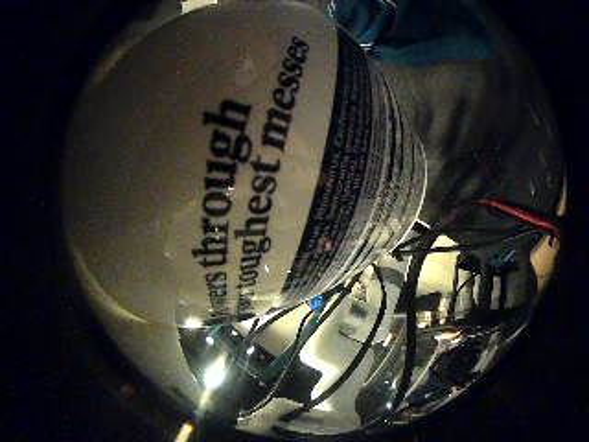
Q: How far does the camera sit from the point at 426,146?
A: 17.5 centimetres
Q: How much distance separates the camera from the point at 420,104?
A: 14.9 centimetres
Q: I'd like to know the distance between the point at 426,146 and the point at 420,104.
A: 6.7 centimetres
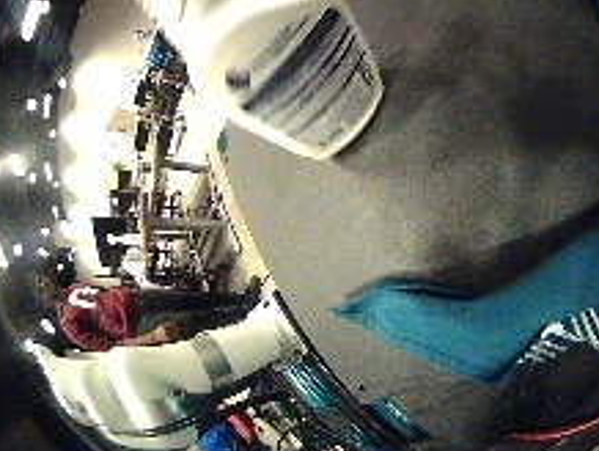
Q: How far does the camera sit from the point at 174,199?
A: 337.6 centimetres
Q: How much distance separates the camera from the point at 517,94?
A: 7.7 centimetres
Q: I'd like to know the distance between the point at 517,94 and the point at 457,298.
A: 16.8 centimetres
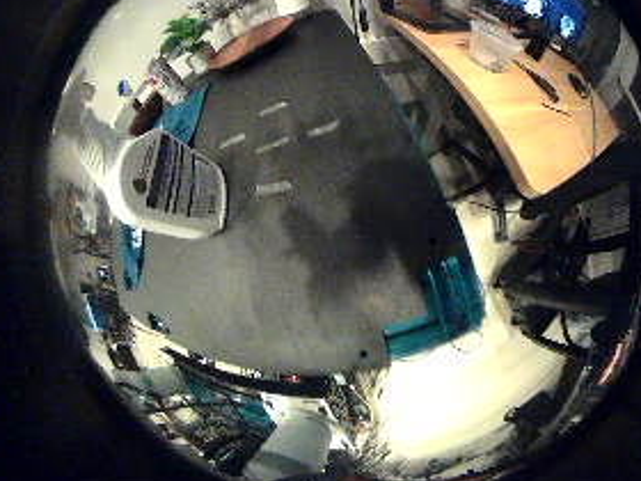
Q: How far does the camera sit from the point at 282,223?
A: 19.0 centimetres
Q: How much distance separates the camera from the point at 243,56?
A: 22.6 centimetres
Q: I'd like to know the distance between the point at 259,266 and the point at 500,241.
A: 117.1 centimetres
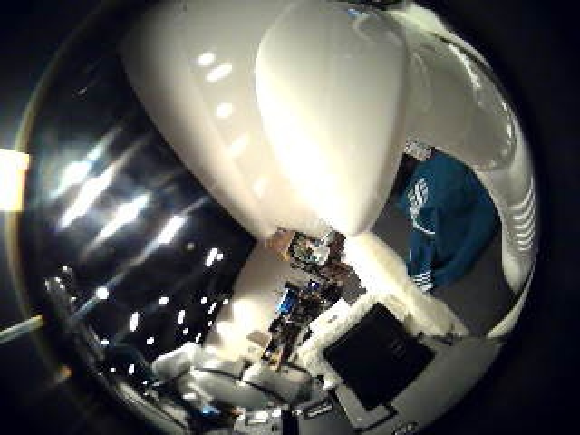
Q: How far does the camera sit from the point at 222,122?
A: 110.5 centimetres
Q: How much distance separates the camera from the point at 243,106?
A: 88.9 centimetres
Q: I'd like to know the distance between the point at 222,122 and the point at 234,301.
A: 662.7 centimetres
